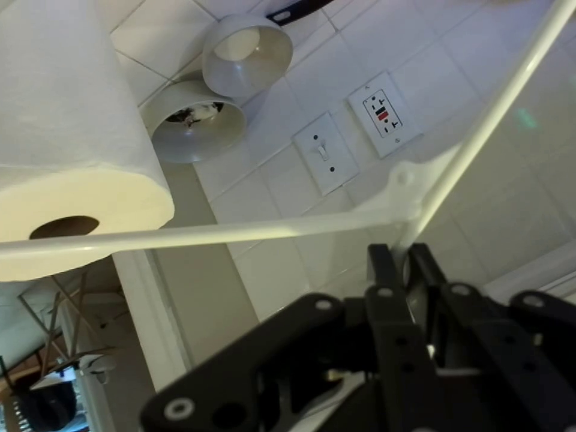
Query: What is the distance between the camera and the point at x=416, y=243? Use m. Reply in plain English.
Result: Measured from the camera, the point at x=416, y=243 is 0.16 meters away.
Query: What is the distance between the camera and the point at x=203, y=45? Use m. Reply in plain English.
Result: Measured from the camera, the point at x=203, y=45 is 0.56 meters away.
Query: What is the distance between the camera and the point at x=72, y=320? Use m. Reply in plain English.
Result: Measured from the camera, the point at x=72, y=320 is 3.30 meters away.
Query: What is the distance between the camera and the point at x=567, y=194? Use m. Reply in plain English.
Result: Measured from the camera, the point at x=567, y=194 is 0.51 meters away.
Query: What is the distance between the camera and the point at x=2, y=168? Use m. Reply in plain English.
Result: Measured from the camera, the point at x=2, y=168 is 0.26 meters away.
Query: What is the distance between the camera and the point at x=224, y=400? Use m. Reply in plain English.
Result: Measured from the camera, the point at x=224, y=400 is 0.09 meters away.
